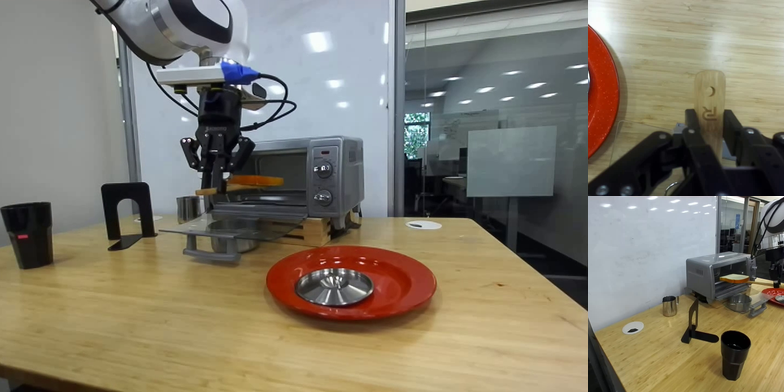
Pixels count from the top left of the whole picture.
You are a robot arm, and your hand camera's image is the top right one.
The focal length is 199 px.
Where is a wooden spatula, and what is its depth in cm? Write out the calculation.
Position in the image: (710, 81)
Edges: (696, 114), (723, 115)
Size in pixels = √((723 − 696)² + (115 − 114)²) = 27 px
Physical size ≈ 2.2 cm
Distance from the camera = focal length × physical size / size in pixels = 199 × 2.2 / 27 = 16.2 cm
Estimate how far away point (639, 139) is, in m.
0.317
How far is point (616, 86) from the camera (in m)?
0.289
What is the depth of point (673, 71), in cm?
31.6
